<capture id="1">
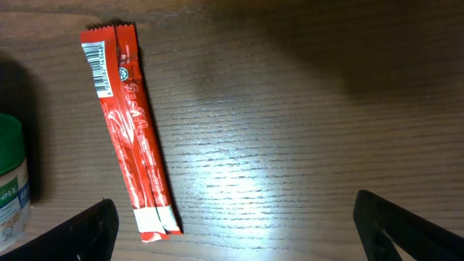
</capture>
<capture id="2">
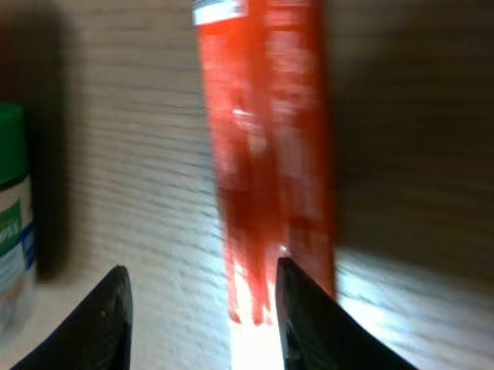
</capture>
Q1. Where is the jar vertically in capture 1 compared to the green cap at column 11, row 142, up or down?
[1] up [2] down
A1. 2

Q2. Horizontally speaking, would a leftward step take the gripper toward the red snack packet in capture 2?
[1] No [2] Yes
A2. 1

